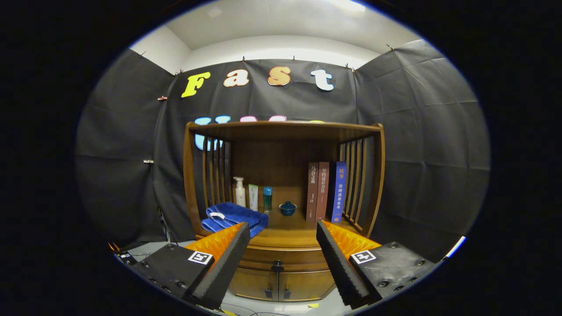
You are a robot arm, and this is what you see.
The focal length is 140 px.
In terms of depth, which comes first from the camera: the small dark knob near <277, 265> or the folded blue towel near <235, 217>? The small dark knob.
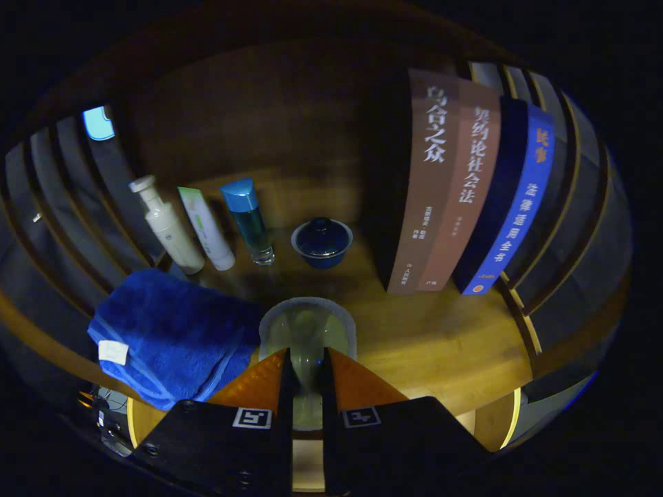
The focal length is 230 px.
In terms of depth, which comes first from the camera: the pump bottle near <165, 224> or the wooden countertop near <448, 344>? The wooden countertop.
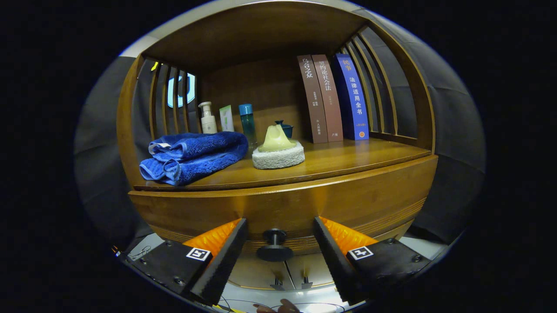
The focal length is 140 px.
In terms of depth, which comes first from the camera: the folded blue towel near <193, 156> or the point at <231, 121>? The folded blue towel near <193, 156>.
